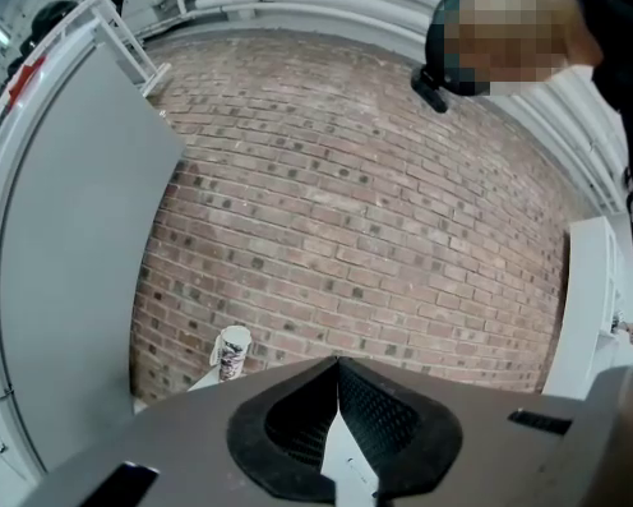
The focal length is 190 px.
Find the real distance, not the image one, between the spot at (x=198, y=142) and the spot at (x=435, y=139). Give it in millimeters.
1031
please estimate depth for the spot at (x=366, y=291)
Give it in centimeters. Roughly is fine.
64
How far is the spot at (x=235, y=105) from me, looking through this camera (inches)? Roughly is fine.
28
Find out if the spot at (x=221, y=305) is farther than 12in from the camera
yes
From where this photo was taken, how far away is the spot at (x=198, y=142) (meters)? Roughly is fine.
0.70
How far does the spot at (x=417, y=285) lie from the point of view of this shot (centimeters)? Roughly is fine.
64
